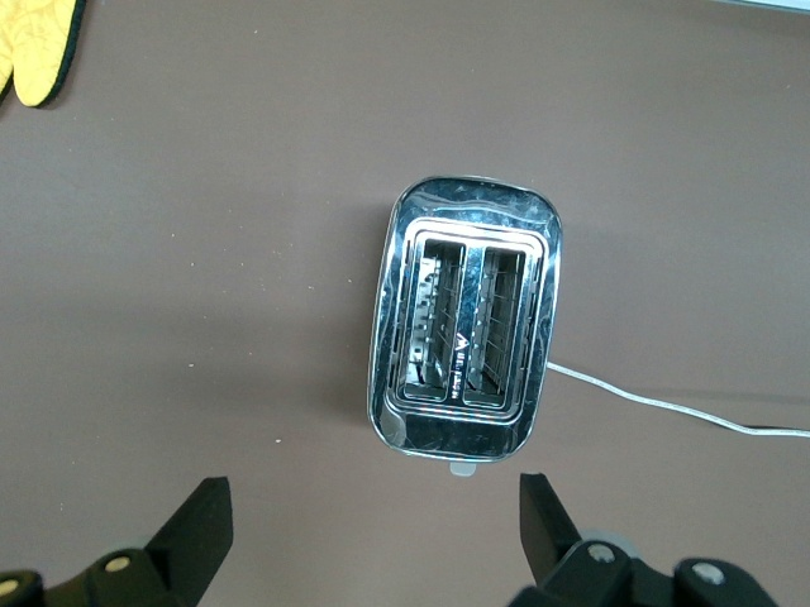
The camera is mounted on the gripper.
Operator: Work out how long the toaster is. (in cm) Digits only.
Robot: 24.3
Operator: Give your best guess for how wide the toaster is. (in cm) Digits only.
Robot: 15.3
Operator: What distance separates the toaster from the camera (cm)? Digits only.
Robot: 42.0
